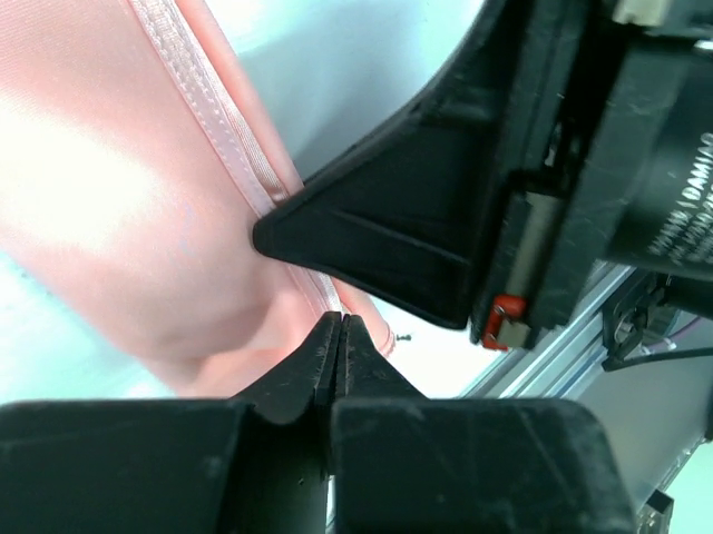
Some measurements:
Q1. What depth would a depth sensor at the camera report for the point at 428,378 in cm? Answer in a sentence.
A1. The camera is separated from the point at 428,378 by 25.8 cm.

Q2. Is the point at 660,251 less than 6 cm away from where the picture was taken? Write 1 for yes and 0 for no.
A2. 0

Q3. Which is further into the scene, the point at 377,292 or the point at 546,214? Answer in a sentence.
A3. Of the two, the point at 377,292 and the point at 546,214, the farther is the point at 377,292.

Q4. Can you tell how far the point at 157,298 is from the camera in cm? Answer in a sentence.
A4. The point at 157,298 appears at a camera distance of 14.3 cm.

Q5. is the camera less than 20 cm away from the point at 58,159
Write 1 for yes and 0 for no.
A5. 1

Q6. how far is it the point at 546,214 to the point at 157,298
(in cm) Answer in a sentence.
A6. The distance of the point at 546,214 from the point at 157,298 is about 12.0 cm.

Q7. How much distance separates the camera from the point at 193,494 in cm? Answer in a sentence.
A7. From the lens, the point at 193,494 is about 3.0 cm away.

